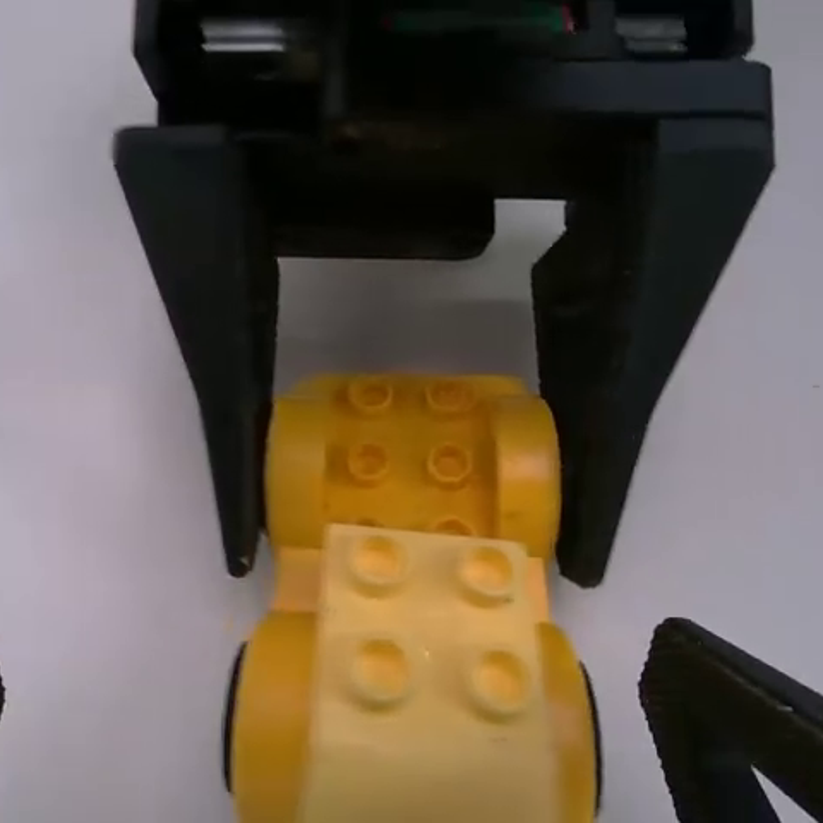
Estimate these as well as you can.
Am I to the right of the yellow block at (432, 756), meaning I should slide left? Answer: no
